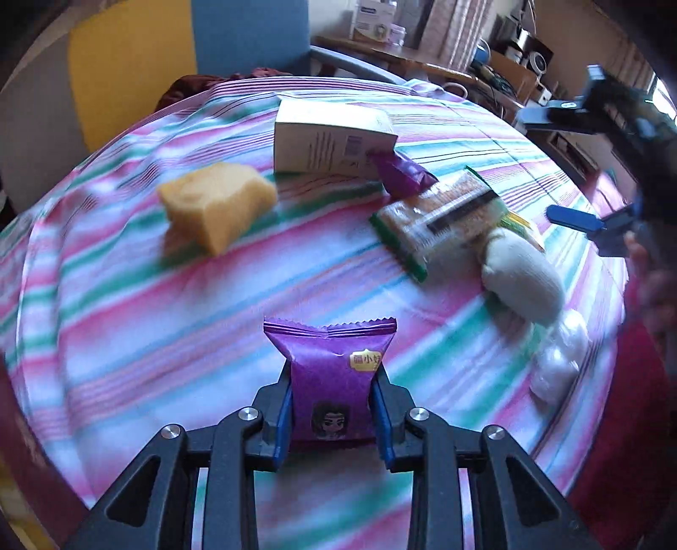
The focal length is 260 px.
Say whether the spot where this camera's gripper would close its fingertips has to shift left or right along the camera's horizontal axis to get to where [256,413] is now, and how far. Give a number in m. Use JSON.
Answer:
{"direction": "left", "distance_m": 0.024}

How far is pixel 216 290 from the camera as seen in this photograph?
14.7 centimetres

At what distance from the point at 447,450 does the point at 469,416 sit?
0.094 m

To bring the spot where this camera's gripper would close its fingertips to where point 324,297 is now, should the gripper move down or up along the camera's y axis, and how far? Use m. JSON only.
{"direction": "up", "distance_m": 0.033}

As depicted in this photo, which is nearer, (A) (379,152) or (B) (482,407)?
(B) (482,407)

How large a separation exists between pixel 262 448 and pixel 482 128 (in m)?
0.569

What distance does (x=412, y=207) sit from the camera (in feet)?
0.569

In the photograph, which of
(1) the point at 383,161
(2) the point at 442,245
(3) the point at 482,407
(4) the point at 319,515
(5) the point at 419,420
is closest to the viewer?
(5) the point at 419,420

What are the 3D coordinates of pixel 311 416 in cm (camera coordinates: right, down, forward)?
(-0.8, 4.5, 8.9)

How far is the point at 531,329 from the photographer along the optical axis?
0.539 ft

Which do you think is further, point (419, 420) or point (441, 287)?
point (441, 287)

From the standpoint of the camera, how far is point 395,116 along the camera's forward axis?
302mm

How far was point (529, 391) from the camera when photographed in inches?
5.46

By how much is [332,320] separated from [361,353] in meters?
0.053

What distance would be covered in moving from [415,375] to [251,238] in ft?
0.448

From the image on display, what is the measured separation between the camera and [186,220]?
144 mm

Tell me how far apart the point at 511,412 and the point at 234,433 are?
0.549 feet

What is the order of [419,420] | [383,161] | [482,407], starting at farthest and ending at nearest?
[383,161], [482,407], [419,420]

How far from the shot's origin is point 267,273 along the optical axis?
0.158 m

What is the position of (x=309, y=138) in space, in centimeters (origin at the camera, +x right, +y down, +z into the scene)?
(-1.8, -12.4, 17.8)

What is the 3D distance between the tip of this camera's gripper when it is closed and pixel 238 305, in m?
0.063

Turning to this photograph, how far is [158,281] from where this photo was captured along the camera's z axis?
5.60 inches

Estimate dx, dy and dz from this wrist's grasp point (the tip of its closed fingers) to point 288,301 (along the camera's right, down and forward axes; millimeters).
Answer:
(-26, -31, 21)

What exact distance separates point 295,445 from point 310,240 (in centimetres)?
12.9

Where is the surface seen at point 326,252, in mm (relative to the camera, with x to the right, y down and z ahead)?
(-5, -28, 172)

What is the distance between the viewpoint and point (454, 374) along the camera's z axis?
14.2 cm

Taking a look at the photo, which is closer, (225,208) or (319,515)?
(319,515)
